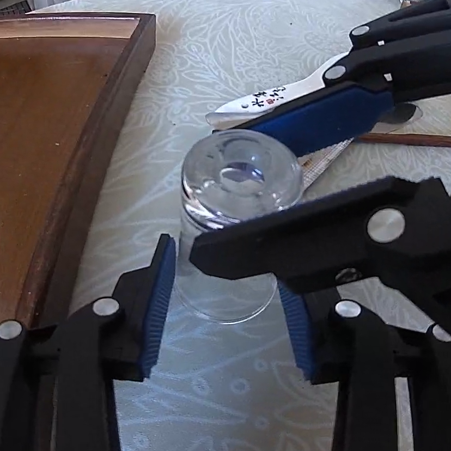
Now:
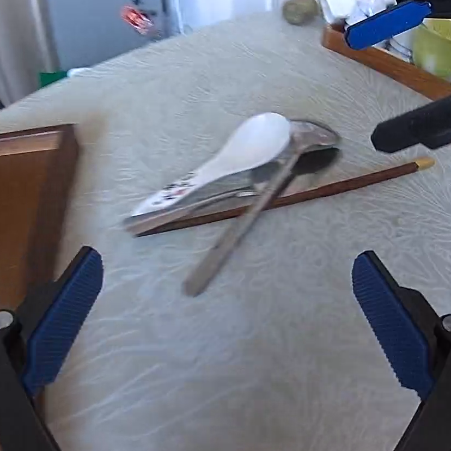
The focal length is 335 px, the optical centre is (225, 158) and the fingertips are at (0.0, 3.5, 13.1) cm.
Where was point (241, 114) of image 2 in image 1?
[325, 51]
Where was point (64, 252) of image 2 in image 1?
[126, 138]
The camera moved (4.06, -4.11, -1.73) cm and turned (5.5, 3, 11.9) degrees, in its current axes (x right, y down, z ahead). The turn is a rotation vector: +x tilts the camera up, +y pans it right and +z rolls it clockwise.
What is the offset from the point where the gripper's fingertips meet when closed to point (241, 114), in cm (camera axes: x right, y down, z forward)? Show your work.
Same point in image 1: (325, 51)
Lens distortion: too large to triangulate
Estimated depth: about 30.3 cm
Right of the camera = (x - centre x) * depth / focal length = (241 - 225) * 30.3 / 335 = 1.4 cm
Down from the camera = (y - centre y) * depth / focal length = (114 - 158) * 30.3 / 335 = -4.0 cm
Offset = (right, down, depth) - fingertips = (1.4, -4.0, 30.3) - (0.0, 3.5, 13.1) = (1.4, -7.5, 17.2) cm
Between the fingers? no
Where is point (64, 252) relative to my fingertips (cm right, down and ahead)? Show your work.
Same point in image 1: (126, 138)
Lens distortion: too large to triangulate
Estimated depth: about 19.1 cm
Right of the camera: about -10.3 cm
Down from the camera: about 6.0 cm
Offset = (right, down, depth) - fingertips = (-10.3, 6.0, 19.1) - (0.0, 3.5, 13.1) = (-10.3, 2.5, 6.0) cm
Between the fingers? no
